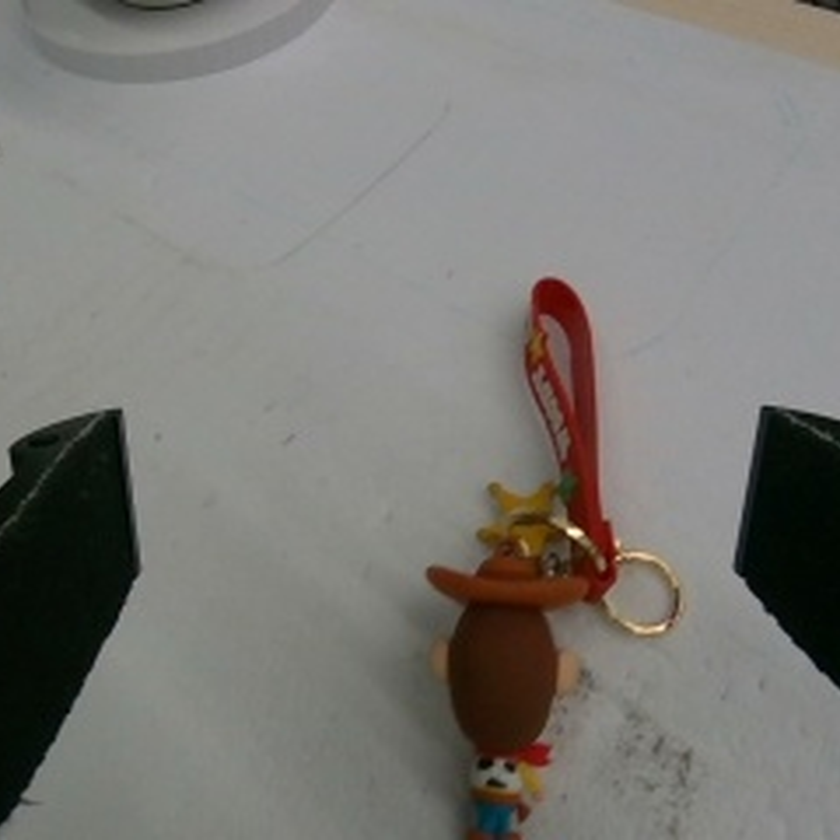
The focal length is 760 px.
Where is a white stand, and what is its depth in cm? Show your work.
Location: (117, 43)
Endpoints: (36, 40), (288, 40)
Span in pixels = 288 - 36 = 252 px
Real span ~ 12.5 cm
Distance from the camera = focal length * real span / span in pixels = 760 * 12.5 / 252 = 37.7 cm
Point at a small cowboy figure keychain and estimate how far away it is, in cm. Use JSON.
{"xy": [502, 666], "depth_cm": 18.0}
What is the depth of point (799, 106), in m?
0.316
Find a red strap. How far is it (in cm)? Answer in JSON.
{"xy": [572, 418], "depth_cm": 22.2}
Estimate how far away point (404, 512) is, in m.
0.231
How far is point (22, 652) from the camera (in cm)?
7.3
